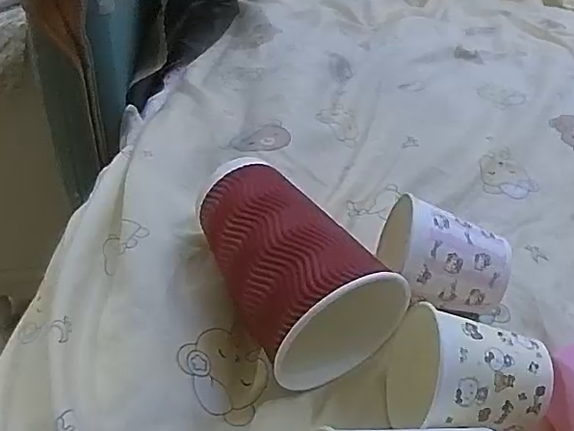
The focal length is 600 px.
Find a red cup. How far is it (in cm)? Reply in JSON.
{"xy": [314, 298], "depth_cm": 28.6}
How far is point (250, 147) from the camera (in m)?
0.455
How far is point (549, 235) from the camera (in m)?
0.457
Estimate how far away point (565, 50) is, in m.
0.808
